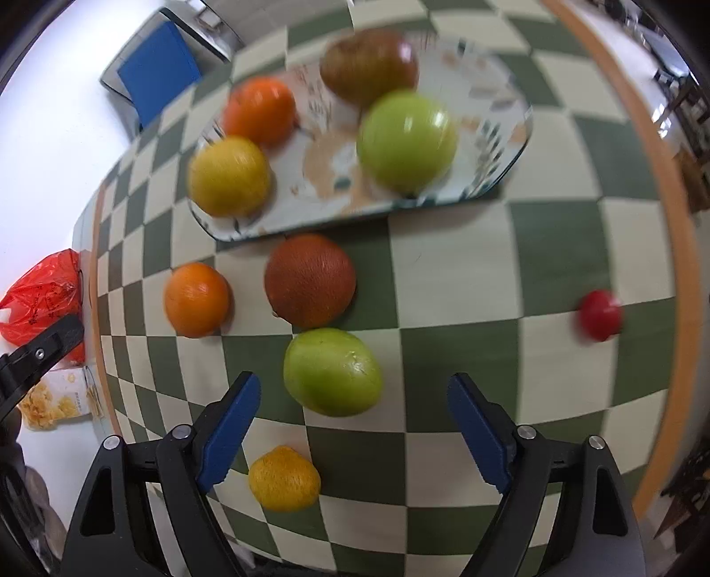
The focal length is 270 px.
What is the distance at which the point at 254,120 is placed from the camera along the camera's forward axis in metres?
0.155

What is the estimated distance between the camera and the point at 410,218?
168 millimetres

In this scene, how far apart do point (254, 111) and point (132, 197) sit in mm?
310

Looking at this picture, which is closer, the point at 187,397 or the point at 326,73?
the point at 326,73

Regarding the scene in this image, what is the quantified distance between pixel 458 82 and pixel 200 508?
0.252 meters

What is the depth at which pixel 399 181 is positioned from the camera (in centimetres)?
12.8

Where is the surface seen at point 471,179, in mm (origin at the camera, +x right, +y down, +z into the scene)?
(68, -69, 135)

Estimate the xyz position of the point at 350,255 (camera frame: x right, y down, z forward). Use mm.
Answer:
(-1, -30, 183)

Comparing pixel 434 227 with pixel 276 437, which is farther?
pixel 276 437

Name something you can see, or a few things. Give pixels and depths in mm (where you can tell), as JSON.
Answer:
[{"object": "brown pear", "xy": [368, 64]}, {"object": "green apple", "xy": [406, 140], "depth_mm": 114}, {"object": "patterned plate", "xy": [501, 146], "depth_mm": 127}, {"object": "red plastic bag", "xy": [41, 292]}, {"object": "small lemon", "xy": [284, 477], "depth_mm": 160}, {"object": "large lemon", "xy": [229, 176], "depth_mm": 146}]

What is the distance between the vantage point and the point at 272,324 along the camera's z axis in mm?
205

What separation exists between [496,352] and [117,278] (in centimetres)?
49.5

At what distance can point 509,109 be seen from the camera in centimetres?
12.1

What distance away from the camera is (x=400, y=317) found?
172 mm

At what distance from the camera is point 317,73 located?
6.60 inches

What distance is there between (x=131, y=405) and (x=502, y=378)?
0.502 metres

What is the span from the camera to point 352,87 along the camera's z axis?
127mm

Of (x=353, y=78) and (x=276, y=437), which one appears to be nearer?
(x=353, y=78)
